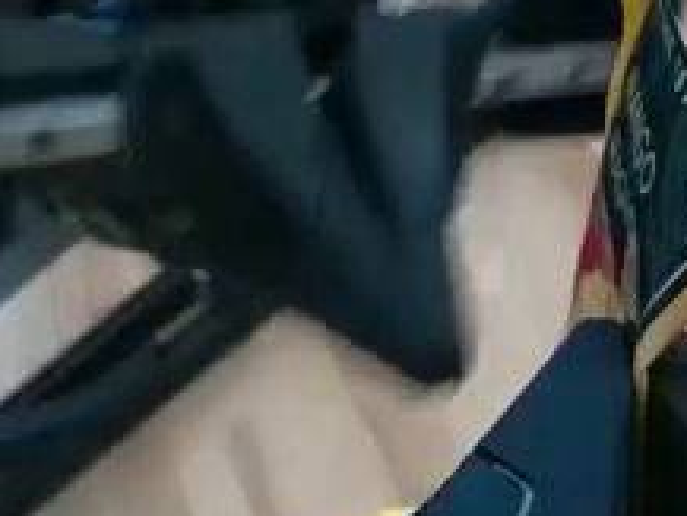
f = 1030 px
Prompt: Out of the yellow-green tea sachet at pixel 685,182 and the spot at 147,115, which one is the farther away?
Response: spot at 147,115

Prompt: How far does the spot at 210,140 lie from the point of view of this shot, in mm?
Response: 204

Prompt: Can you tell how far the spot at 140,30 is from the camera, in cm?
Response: 20.2

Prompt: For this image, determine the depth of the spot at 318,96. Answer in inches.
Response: 8.6

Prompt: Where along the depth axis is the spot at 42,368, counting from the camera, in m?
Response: 0.638

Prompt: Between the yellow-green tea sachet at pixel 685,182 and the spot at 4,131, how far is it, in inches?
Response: 5.9

